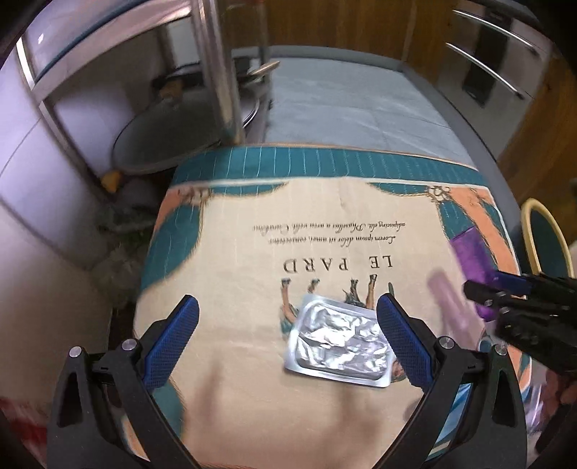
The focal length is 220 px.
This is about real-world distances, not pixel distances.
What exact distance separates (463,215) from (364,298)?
196 millimetres

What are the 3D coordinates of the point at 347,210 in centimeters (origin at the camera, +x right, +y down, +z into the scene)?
(6.9, -3.0, 24.0)

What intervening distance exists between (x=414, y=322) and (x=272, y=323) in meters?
0.132

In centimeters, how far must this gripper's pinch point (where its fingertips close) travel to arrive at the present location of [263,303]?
7.0

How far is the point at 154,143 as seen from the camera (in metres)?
0.325

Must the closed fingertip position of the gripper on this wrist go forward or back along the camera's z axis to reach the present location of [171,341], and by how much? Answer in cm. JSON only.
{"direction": "back", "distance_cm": 5.5}

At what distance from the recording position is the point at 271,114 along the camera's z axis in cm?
73.2

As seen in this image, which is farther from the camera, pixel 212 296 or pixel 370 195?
pixel 370 195

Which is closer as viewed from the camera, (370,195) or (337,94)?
(370,195)

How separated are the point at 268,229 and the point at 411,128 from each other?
83.6cm

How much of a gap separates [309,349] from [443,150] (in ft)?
2.903

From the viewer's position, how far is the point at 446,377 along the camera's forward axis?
1.76 inches

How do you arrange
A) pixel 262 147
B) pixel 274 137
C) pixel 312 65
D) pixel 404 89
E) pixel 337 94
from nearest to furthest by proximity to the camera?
pixel 262 147 → pixel 274 137 → pixel 337 94 → pixel 404 89 → pixel 312 65

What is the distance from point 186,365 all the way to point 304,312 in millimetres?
119

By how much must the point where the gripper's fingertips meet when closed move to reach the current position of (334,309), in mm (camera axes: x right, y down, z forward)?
(42, 28, 51)

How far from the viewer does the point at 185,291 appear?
0.196 m

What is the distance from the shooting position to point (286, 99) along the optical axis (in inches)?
31.19

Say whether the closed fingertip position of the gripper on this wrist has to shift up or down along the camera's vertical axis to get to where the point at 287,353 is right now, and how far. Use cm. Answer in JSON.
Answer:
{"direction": "down", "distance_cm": 5.8}

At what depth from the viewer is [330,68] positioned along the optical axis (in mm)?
1012

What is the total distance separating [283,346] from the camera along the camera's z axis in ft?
0.570

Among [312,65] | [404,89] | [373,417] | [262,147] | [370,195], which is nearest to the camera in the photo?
[373,417]

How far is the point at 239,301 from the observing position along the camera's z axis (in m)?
0.193

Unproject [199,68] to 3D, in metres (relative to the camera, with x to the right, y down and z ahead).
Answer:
(-0.275, -0.541, 0.519)

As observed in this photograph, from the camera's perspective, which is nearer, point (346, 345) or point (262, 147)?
point (346, 345)

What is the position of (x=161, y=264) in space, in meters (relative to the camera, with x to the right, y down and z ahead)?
(-0.132, 0.029, 0.208)

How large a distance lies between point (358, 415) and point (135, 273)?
0.420 m

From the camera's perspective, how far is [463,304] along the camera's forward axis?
0.181m
